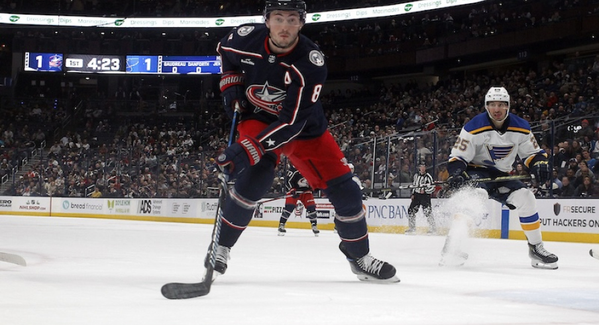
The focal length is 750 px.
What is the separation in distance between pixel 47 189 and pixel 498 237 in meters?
16.1

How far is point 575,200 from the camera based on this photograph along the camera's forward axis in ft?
38.4

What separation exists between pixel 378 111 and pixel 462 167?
19751 millimetres

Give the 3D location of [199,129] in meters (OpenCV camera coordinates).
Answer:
(-4.13, -1.36, 31.00)

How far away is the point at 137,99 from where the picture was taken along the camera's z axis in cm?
3434

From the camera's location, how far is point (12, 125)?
3133 cm

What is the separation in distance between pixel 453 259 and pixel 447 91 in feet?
63.0

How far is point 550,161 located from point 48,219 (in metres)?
12.2

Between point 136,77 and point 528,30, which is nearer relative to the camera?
point 528,30

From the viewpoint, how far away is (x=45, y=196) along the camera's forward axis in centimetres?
2417

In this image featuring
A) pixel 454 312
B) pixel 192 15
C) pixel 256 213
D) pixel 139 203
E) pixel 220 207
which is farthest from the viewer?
pixel 192 15

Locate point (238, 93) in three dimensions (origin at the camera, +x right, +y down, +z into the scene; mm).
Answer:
(-339, -383, 4184)

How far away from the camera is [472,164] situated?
22.1 feet

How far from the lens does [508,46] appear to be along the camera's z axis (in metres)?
24.7

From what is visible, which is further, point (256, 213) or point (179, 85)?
point (179, 85)

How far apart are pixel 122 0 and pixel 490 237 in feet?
82.2

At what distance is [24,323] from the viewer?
251 centimetres

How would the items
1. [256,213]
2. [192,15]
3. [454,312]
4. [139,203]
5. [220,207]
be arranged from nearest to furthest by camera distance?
[454,312] → [220,207] → [256,213] → [139,203] → [192,15]

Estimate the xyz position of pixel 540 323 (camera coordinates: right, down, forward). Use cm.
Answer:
(90, 60, 279)

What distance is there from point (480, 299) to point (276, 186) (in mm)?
13553

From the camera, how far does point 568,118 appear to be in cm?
1196

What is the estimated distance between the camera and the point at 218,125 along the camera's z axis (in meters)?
30.6

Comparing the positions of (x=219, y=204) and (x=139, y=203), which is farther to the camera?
(x=139, y=203)
